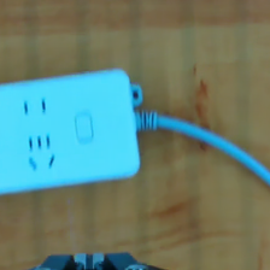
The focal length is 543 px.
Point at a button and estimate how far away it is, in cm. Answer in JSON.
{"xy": [87, 125], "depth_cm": 38.7}
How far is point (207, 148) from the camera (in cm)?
41.3
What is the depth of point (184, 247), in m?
0.414
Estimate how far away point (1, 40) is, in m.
0.414
